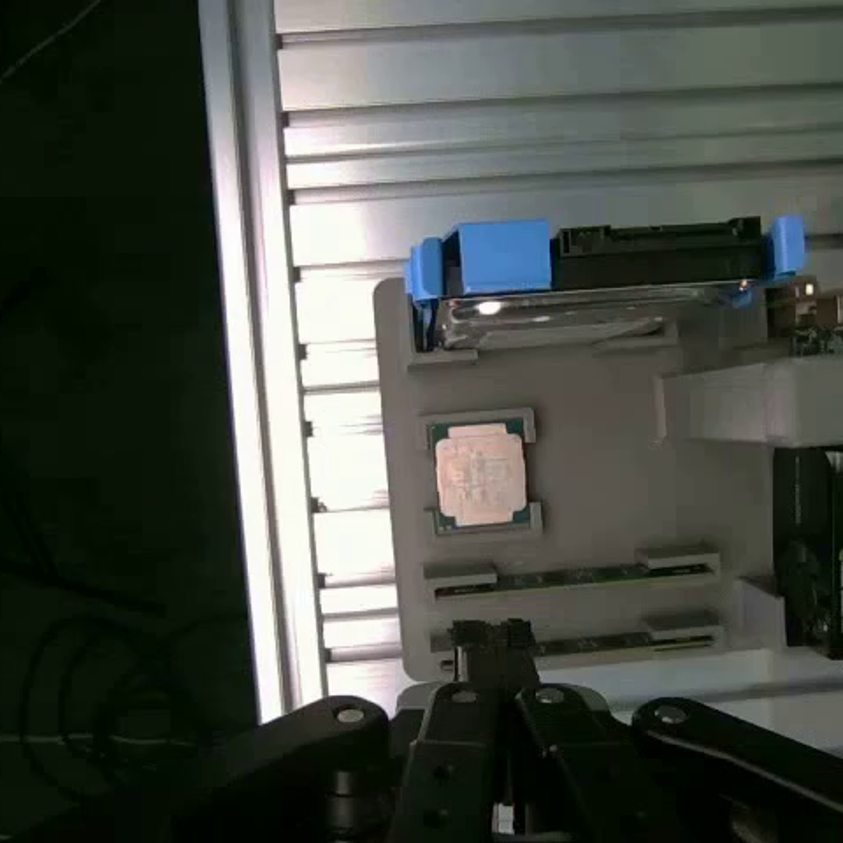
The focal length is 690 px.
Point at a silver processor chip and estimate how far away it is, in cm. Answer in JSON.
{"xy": [480, 461], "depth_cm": 32.3}
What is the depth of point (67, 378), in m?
1.15
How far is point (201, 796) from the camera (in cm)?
8.1
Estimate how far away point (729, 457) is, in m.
0.33
